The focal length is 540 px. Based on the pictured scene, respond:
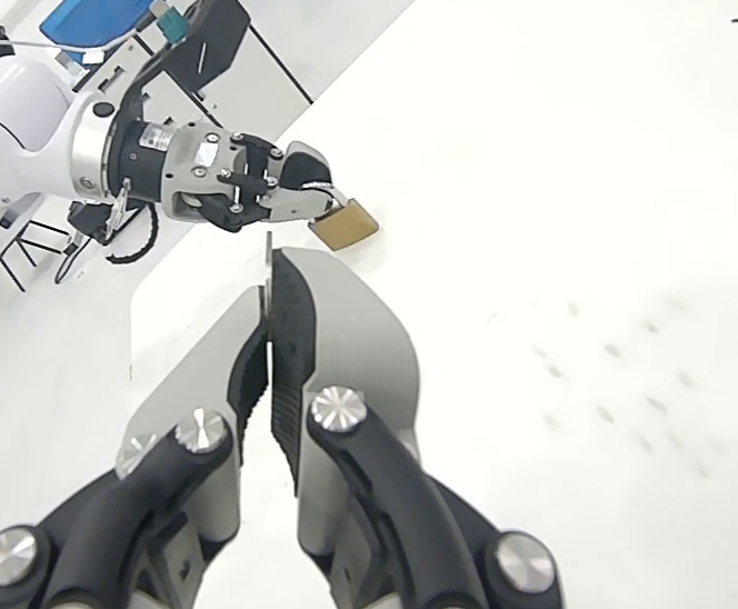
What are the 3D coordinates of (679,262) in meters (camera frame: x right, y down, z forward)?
(0.131, -0.017, 0.254)

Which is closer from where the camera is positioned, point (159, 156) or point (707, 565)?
point (707, 565)

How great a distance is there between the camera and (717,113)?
0.289 meters

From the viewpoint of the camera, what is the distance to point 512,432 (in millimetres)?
251

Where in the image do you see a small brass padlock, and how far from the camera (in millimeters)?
(346, 223), 408 millimeters

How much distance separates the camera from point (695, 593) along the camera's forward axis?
0.598 feet

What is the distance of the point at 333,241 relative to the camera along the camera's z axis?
0.421 m

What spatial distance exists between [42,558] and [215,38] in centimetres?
29.8

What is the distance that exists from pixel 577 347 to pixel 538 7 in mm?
336

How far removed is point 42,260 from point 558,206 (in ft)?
16.293

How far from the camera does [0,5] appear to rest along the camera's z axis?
475.5cm

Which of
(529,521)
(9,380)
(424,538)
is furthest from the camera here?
(9,380)

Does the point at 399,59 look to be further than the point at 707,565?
Yes

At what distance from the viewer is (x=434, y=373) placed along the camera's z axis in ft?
0.975

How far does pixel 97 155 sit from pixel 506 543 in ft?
1.123

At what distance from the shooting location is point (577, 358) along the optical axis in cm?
25.4

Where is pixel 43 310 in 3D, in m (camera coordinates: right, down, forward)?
(-2.375, 0.068, 3.579)

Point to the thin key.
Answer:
(269, 257)

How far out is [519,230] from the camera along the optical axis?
1.059 feet
